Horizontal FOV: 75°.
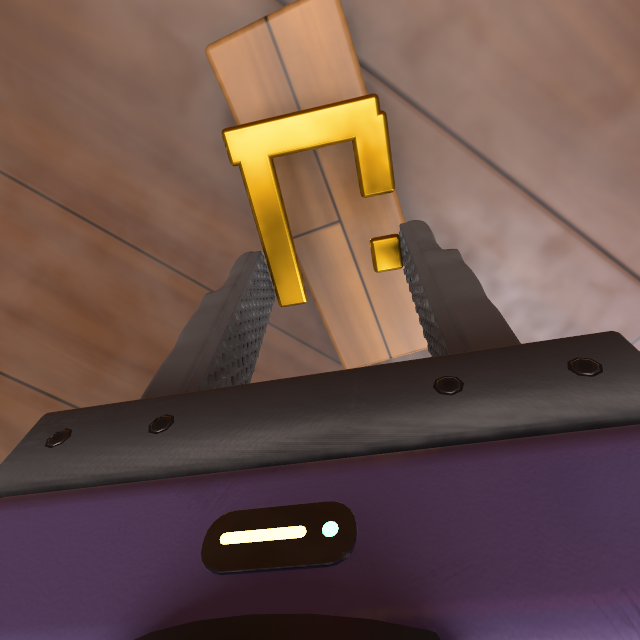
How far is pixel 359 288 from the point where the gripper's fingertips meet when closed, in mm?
46

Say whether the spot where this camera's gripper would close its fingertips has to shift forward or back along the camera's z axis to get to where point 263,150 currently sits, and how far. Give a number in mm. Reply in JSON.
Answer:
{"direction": "back", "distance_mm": 25}

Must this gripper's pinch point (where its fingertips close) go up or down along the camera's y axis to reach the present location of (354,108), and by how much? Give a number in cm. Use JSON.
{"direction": "up", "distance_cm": 5.1}

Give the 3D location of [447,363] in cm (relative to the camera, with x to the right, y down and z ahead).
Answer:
(2.2, 0.8, 7.3)

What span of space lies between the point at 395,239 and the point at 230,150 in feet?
0.243

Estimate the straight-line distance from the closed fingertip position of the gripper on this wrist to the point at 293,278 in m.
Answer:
0.019

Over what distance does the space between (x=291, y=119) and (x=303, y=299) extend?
7.4cm

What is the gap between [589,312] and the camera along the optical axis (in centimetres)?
24.0

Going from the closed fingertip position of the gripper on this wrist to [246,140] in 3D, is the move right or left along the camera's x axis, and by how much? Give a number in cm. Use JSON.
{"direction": "left", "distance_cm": 3.4}

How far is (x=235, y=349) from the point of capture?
0.130 meters

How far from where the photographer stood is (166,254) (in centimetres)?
23.6

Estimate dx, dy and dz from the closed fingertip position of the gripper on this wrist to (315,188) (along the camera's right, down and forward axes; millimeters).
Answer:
(-8, -38, 18)

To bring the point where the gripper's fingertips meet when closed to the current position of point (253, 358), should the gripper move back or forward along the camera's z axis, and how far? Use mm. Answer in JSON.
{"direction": "back", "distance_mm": 39}

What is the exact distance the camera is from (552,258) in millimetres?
225

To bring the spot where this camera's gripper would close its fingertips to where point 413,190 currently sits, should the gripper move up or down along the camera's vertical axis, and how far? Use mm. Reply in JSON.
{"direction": "up", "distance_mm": 40}

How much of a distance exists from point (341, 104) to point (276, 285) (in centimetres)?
7.7

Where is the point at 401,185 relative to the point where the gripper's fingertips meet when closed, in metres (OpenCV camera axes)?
(0.035, -0.042, 0.026)

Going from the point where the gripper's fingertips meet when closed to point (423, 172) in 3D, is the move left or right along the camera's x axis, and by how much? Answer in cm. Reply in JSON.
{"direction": "right", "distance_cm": 4.5}

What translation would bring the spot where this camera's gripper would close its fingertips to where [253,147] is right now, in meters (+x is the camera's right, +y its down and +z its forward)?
(-0.031, -0.040, -0.025)

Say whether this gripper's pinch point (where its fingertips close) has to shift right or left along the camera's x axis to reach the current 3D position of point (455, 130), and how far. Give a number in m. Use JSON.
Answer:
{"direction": "right", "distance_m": 0.058}
